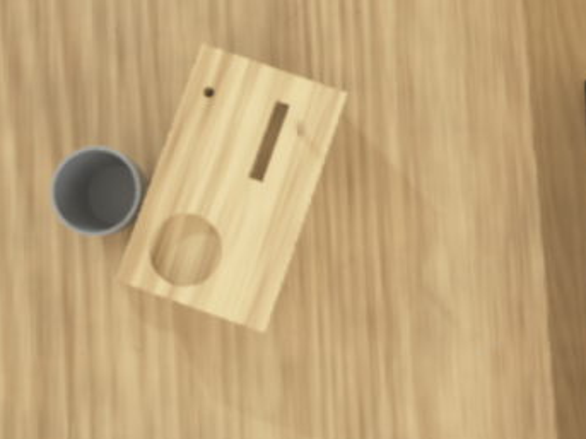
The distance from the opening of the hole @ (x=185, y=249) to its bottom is 1.0 centimetres.
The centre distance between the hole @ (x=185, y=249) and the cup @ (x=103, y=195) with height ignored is 6.2 centimetres.
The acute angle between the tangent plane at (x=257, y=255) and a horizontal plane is 0°.
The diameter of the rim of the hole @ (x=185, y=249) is 3.9 centimetres.
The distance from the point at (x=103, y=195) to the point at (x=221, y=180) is 10.3 centimetres.
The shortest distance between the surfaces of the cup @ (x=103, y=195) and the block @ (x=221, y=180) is 0.6 centimetres.
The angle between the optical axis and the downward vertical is 1°.
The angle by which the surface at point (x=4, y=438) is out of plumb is 90°.
